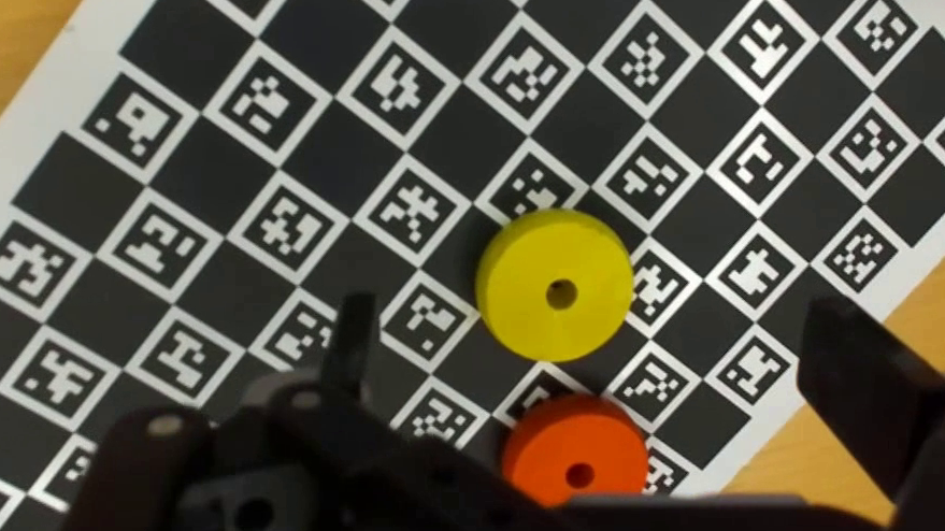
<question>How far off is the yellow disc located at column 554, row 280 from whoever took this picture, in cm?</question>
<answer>Around 18.0 centimetres.</answer>
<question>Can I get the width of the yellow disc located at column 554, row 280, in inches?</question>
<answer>Around 1.4 inches.</answer>
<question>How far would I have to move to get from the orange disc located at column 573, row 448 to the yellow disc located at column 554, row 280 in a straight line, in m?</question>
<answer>Around 0.046 metres.</answer>
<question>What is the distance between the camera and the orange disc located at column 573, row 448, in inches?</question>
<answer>Around 7.7 inches.</answer>
